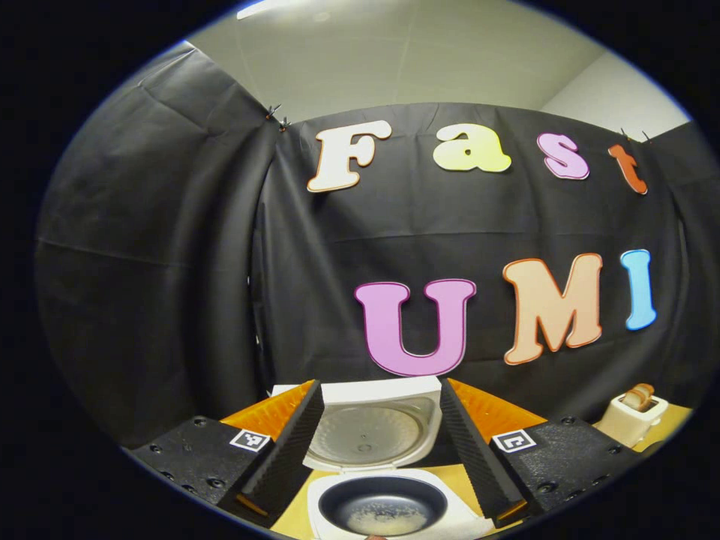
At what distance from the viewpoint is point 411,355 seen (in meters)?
0.549

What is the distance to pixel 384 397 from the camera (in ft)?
0.835

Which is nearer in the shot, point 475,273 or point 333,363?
point 475,273

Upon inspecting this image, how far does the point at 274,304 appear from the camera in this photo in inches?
23.36

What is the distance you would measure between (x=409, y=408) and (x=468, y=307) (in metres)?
0.330

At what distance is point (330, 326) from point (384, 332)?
5.64 inches

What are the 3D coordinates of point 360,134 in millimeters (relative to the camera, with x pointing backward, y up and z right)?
(-687, 514, -11)

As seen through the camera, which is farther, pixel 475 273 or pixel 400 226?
pixel 400 226

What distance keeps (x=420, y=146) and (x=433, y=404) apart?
27.97 inches

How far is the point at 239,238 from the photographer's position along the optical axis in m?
0.575

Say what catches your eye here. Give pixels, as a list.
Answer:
- toaster [632,416]
- white rice cooker [386,499]

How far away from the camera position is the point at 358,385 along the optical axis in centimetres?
27.6

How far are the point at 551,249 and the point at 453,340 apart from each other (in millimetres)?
365

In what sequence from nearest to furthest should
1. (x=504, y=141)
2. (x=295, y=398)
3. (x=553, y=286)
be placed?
(x=295, y=398), (x=553, y=286), (x=504, y=141)

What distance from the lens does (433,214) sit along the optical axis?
564 millimetres

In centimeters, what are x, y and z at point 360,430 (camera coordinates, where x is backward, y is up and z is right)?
(-27.1, -25.9, -0.7)

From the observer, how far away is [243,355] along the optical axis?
516 mm

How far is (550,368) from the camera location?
1.413 ft
